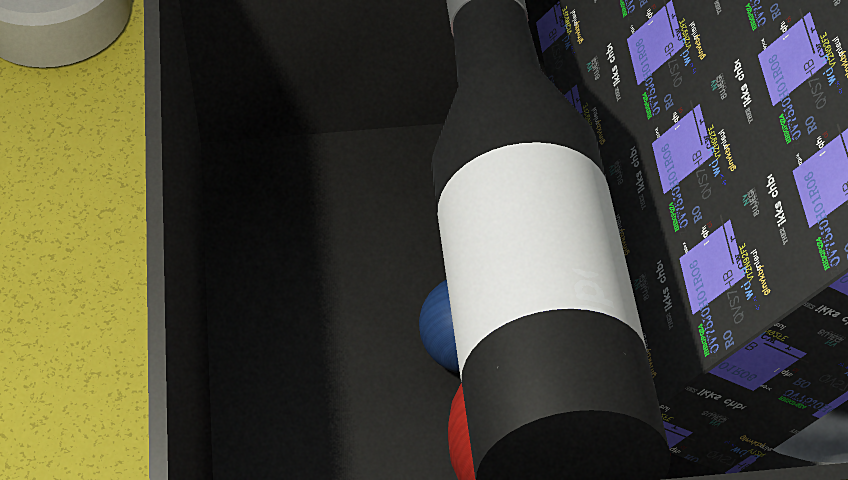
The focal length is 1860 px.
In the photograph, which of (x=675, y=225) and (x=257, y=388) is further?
(x=257, y=388)

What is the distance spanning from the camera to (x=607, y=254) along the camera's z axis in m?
0.602

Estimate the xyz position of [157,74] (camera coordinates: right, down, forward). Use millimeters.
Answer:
(-90, -56, 627)

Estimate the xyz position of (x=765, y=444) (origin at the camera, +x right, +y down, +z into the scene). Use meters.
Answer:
(0.119, 0.071, 0.651)

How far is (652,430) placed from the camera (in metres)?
0.558

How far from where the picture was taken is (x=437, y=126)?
83.5 cm

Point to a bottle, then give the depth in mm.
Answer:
(537, 271), 586 mm

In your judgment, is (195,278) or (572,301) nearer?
(572,301)

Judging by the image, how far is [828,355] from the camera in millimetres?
612

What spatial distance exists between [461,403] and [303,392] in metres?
0.097

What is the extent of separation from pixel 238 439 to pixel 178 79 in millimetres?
143

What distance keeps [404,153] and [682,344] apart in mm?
233

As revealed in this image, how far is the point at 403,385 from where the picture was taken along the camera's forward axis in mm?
749

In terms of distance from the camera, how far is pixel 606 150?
69.5cm

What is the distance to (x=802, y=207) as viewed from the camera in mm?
602

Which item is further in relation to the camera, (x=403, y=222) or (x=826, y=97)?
(x=403, y=222)

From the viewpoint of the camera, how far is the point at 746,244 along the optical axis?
61.7 centimetres

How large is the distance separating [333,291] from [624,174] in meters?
0.154
